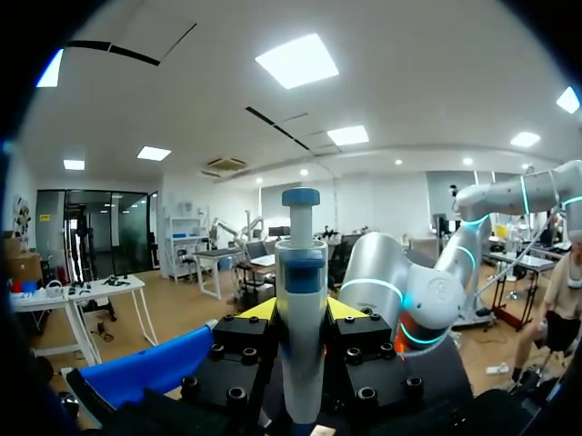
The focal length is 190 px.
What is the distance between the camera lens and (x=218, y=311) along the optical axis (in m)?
2.406

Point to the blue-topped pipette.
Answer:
[300,250]

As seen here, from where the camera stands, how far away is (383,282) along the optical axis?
0.244 m

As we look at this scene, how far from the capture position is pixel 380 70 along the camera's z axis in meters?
1.305

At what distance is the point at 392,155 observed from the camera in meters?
3.511

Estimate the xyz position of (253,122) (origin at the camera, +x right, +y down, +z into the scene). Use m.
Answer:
(-0.664, -1.491, 2.400)

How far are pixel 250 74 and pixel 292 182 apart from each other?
14.713 ft

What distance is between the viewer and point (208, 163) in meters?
3.801

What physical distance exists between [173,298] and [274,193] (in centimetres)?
450.8

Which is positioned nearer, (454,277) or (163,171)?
(454,277)

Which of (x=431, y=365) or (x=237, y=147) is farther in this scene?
(x=237, y=147)

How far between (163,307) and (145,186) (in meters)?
4.099

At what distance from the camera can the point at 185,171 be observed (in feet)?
13.437

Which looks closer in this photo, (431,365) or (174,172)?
(431,365)

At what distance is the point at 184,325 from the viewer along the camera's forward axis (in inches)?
72.93

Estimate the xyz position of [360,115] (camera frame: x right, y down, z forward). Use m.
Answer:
(0.843, -1.552, 2.280)

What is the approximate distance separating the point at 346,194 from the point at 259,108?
12.258 feet

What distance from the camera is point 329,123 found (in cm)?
252.9
